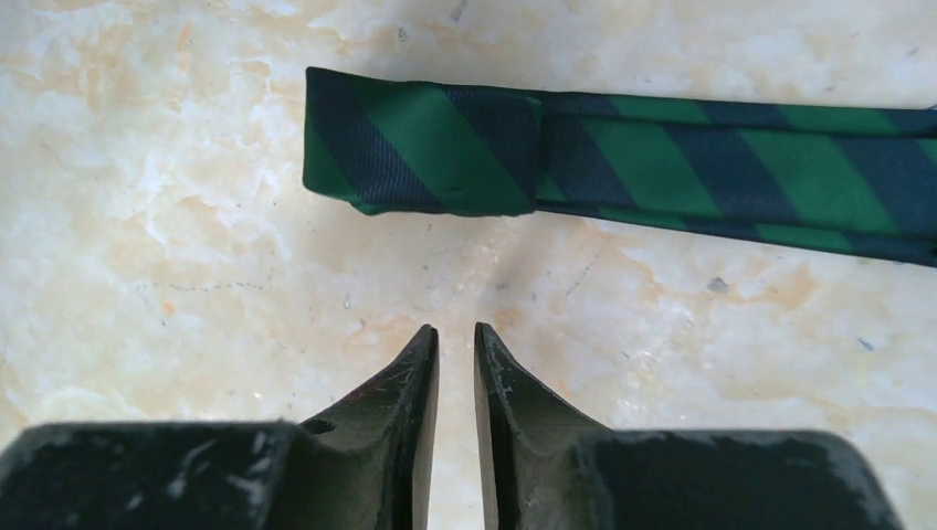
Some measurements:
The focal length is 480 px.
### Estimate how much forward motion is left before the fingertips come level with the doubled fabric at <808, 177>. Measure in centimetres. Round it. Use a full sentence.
The gripper's remaining advance to be level with the doubled fabric at <808, 177> is 5 cm.

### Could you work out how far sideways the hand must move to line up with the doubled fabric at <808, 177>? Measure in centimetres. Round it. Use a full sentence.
To be in line with the doubled fabric at <808, 177>, the fingertips should slide 13 cm right.

